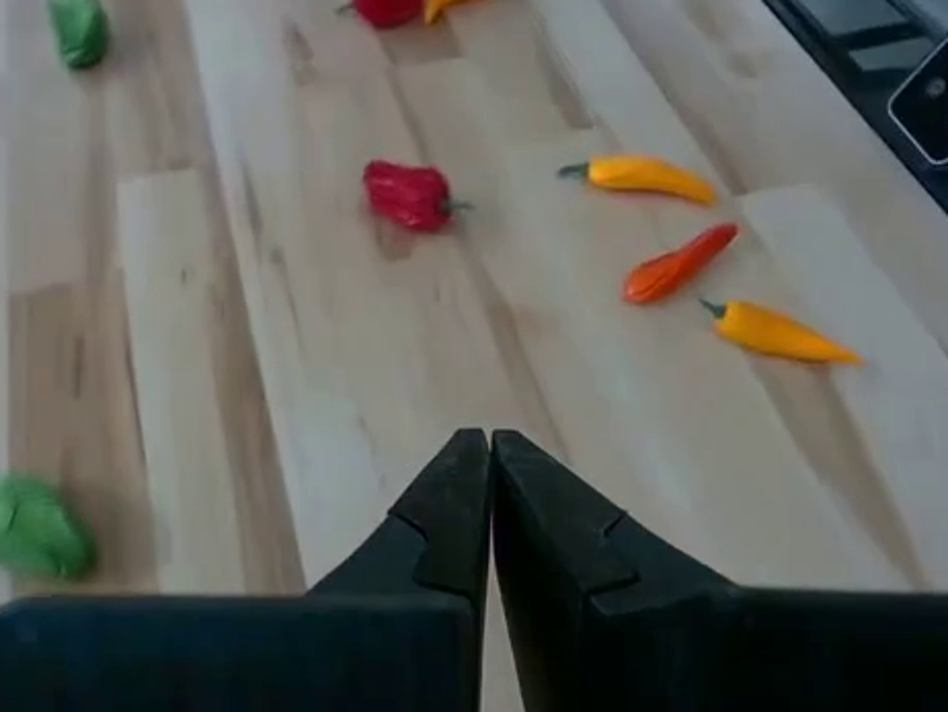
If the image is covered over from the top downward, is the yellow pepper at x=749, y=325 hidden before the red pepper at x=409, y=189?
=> no
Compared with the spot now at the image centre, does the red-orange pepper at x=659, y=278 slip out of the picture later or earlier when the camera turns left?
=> earlier
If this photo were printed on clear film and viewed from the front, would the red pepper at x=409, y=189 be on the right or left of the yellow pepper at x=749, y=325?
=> left
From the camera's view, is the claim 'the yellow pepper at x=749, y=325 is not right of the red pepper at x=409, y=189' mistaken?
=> yes
